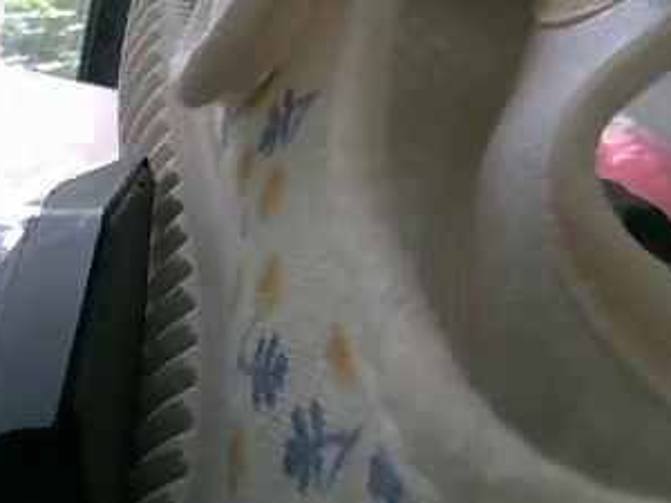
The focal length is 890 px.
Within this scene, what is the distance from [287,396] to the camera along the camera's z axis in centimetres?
6.8

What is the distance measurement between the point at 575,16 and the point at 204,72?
0.044m

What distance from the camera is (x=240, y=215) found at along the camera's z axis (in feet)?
0.262

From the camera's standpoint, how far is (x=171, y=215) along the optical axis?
90 millimetres

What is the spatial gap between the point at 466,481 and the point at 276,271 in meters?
0.023

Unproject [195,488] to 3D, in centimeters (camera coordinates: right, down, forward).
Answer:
(-1.1, 1.9, 7.2)

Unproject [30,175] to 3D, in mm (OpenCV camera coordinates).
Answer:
(-150, -37, 422)

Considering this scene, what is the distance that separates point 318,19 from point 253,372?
32 millimetres

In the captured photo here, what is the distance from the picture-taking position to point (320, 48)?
7.8 centimetres

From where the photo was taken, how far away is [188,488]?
0.236 ft

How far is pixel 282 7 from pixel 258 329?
0.095 ft

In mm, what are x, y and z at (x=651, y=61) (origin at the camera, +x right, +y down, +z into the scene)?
(31, -19, 88)

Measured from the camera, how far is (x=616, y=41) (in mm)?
91

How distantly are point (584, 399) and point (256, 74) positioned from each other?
0.040 metres

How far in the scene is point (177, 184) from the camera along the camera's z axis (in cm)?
9.2

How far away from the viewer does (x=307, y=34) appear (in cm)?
7.9

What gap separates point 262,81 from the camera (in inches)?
3.27
